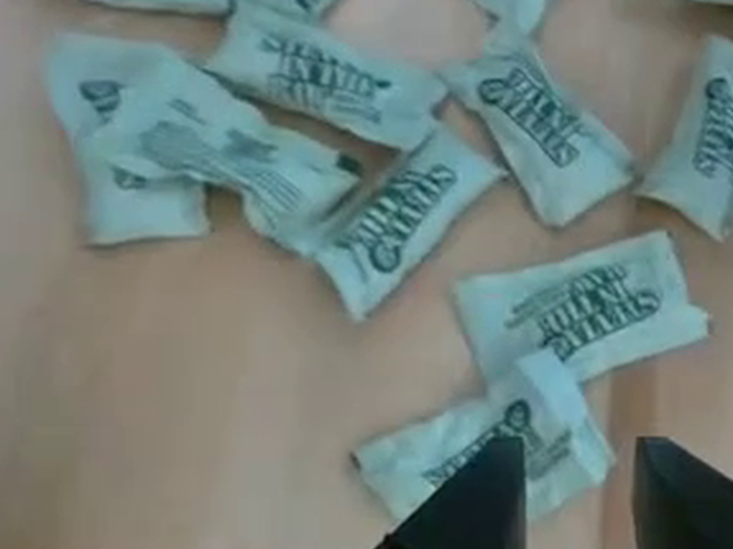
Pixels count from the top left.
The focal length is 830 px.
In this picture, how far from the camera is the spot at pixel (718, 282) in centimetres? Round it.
20
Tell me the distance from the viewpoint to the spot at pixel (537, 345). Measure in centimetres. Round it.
20
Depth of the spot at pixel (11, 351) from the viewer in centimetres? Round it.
20
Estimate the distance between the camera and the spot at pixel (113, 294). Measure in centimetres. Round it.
21
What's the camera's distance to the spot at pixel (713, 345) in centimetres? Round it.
20
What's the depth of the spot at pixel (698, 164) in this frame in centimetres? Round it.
21
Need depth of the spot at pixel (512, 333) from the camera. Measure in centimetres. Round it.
20
